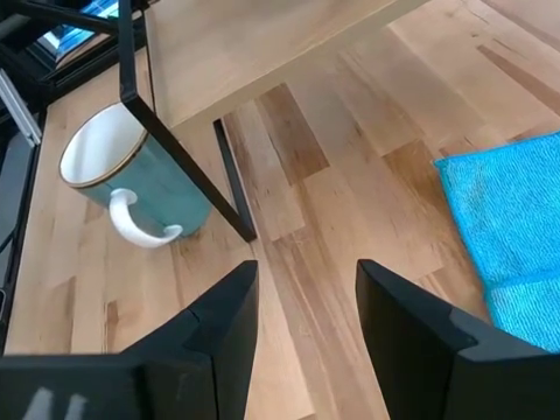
(1) Estimate depth: point x=40, y=326. Report lengths in centimeters.
Solution: 40 cm
(2) If I drew a straight line from point x=57, y=219 to point x=552, y=194, how long would it be in centimeters?
Solution: 54 cm
(3) Work out how far point x=552, y=194 is from the camera's viewpoint. Report lengths in centimeters.
Solution: 27 cm
(4) Give me the range from the camera to point x=57, y=219. Report lengths in centimeters.
Solution: 49 cm
(5) Please report the distance between the lens and point x=426, y=329. Report lengths in centimeters.
Solution: 7 cm
